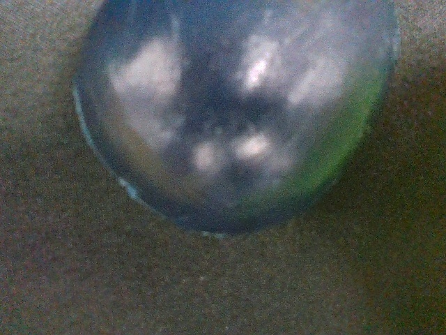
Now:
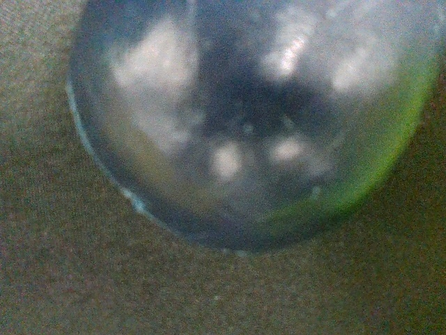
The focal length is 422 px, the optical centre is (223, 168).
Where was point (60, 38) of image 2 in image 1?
[68, 44]
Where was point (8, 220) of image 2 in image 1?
[17, 205]
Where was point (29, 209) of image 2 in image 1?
[36, 195]
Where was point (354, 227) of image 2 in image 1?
[324, 218]
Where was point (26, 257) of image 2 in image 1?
[32, 238]
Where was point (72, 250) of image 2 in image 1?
[73, 233]
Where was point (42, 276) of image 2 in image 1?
[47, 256]
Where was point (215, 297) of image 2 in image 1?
[201, 278]
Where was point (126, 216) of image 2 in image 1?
[122, 203]
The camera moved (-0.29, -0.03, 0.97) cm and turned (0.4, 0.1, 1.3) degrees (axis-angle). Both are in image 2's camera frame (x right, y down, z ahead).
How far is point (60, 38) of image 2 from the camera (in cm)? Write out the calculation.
Same point in image 1: (68, 44)
Lens distortion: small
With the camera's turn undone = (68, 44) rotated by (-0.4, -0.1, -1.3) degrees = (65, 51)
Parallax in y = 51 − 38 = 13 px
Pixels from centre = 51 − 168 = -117 px
Depth = (focal length × move down − pixels from centre × move ahead) / parallax = (422 × (-0.03) − (-117) × 0.97) / 13 = (-12.66 − (-113.49)) / 13 = 100.83 / 13 = 7.8 cm
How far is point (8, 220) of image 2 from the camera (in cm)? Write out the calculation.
Same point in image 1: (17, 205)
Lens distortion: small
With the camera's turn undone = (17, 205) rotated by (-0.4, -0.1, -1.3) degrees = (17, 213)
Parallax in x = 17 − 8 = 9 px, too small to triangulate
Estimated depth ≈ 7.9 cm
